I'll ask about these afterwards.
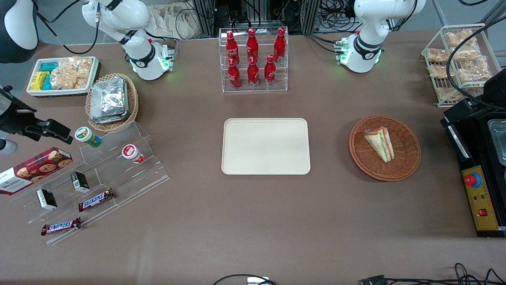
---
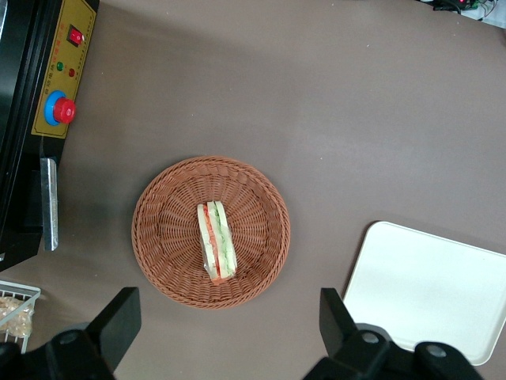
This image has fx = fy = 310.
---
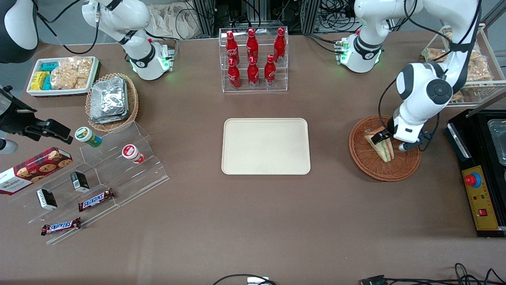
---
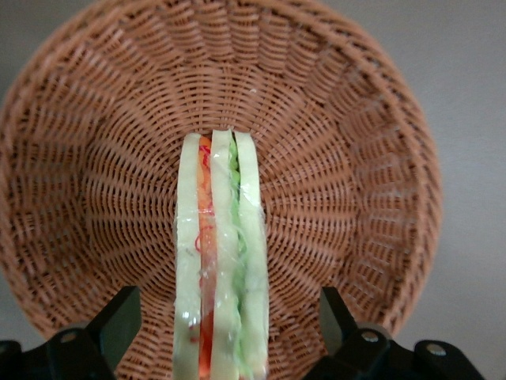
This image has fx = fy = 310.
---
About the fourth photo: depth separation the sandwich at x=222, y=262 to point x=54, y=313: 2.4 in
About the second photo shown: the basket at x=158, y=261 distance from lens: 23.5 in
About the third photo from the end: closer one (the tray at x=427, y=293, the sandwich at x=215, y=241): The sandwich
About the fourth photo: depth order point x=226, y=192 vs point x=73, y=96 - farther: Point x=73, y=96
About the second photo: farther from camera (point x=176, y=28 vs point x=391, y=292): Point x=391, y=292
